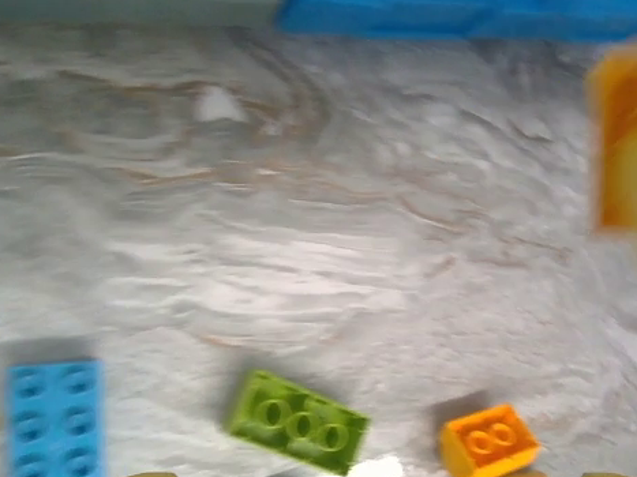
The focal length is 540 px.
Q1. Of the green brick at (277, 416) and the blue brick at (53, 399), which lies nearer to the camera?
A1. the blue brick

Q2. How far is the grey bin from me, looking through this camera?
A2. 20.9 centimeters

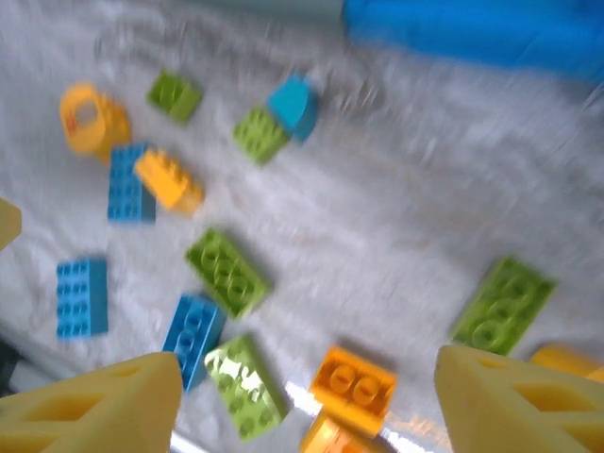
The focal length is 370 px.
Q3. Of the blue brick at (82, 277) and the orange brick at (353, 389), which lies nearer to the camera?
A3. the orange brick

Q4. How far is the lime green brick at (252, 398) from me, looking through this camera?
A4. 25.0 centimeters

